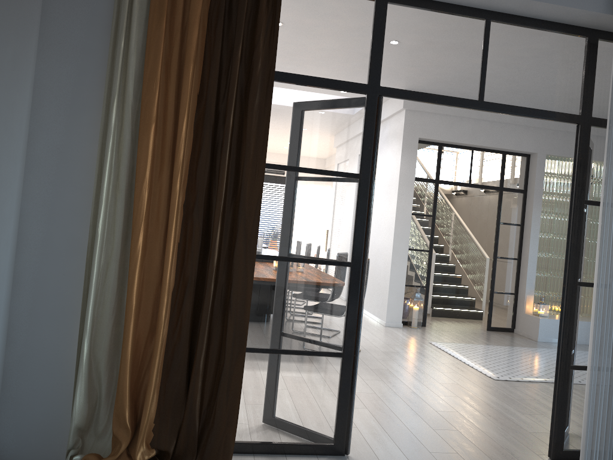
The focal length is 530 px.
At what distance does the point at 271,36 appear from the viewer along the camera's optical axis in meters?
2.64

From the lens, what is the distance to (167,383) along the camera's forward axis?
2571mm

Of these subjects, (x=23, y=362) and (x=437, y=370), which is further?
(x=437, y=370)

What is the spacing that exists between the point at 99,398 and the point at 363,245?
62.7 inches

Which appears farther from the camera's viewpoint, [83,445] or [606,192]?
[606,192]

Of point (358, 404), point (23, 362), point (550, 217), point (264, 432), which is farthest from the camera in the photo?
point (550, 217)

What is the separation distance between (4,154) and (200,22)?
1108 millimetres

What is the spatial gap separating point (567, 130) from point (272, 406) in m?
6.80

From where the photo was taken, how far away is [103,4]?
263 cm

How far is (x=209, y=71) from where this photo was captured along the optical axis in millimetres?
2633

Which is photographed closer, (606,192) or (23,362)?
(23,362)

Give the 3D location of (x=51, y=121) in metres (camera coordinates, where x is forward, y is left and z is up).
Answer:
(2.59, 1.24, 0.46)

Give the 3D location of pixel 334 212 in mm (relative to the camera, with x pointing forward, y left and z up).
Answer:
(3058, -164, 18)

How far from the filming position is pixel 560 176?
8.04m

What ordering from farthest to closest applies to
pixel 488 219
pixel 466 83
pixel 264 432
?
1. pixel 488 219
2. pixel 466 83
3. pixel 264 432

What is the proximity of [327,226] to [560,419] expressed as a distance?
190 cm

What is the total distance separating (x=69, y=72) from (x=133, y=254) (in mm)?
951

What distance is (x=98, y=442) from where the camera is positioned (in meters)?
2.57

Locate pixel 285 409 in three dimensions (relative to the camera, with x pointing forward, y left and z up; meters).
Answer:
(3.01, 0.12, -1.09)

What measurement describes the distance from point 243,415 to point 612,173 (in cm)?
252

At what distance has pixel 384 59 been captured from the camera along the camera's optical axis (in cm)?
311

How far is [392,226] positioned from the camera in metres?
7.58

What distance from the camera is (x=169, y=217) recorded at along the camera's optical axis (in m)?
2.55
